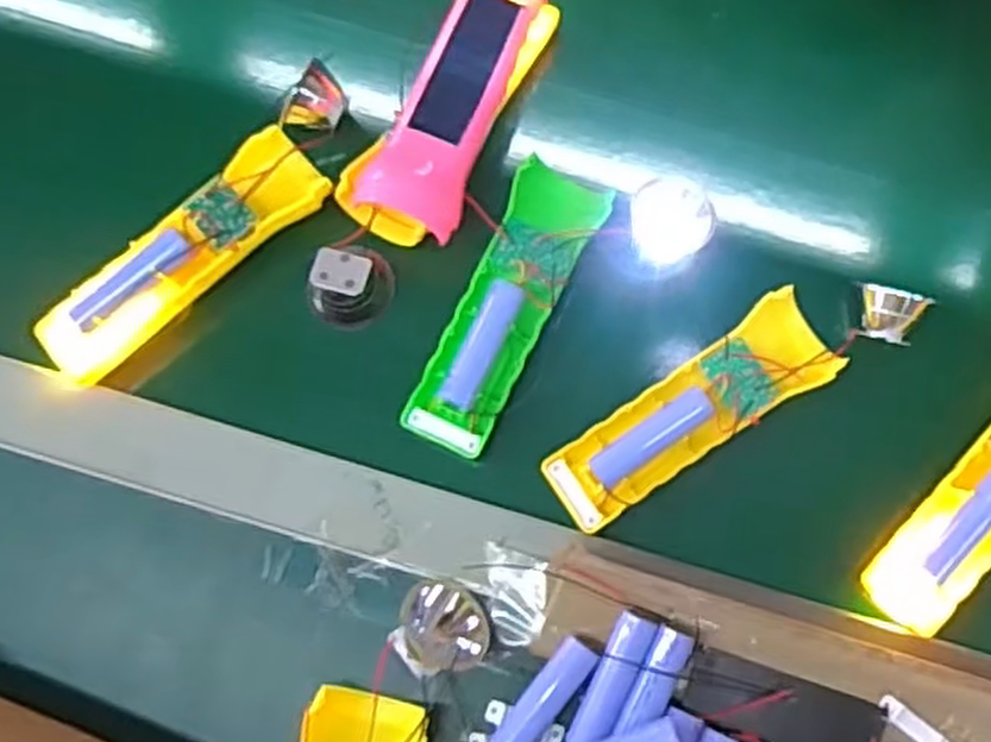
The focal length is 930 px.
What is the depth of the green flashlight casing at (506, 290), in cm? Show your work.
Opposite edges: (570, 176), (438, 448)
Actual size ≈ 15.2 cm
Size in the image = √((570 - 438)² + (448 - 176)²) = 302 px
Distance = focal length × actual size / size in the image = 930 × 15.2 / 302 = 46.8 cm
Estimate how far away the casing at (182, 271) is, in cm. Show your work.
Opposite edges: (54, 371), (306, 155)
Actual size ≈ 16.6 cm
Size in the image = √((306 - 54)² + (371 - 155)²) = 332 px
Distance = focal length × actual size / size in the image = 930 × 16.6 / 332 = 46.5 cm
